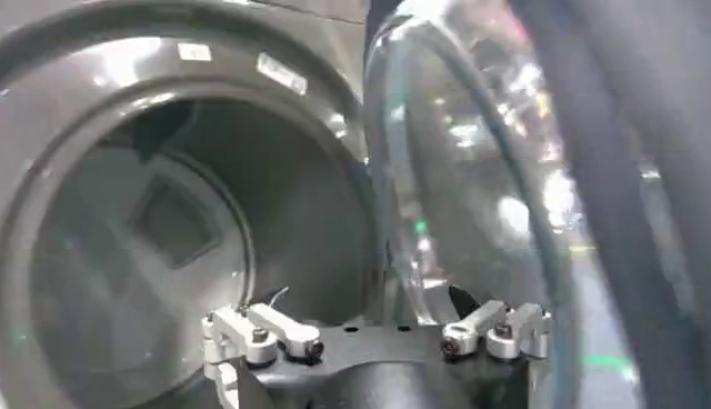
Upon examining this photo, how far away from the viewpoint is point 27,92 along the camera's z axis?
27.7 cm

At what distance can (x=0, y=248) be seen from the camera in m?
0.268

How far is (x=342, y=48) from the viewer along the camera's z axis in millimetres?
537

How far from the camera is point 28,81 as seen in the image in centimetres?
27.9

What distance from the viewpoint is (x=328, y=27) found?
522 millimetres

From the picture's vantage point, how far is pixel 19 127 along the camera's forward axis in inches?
10.70
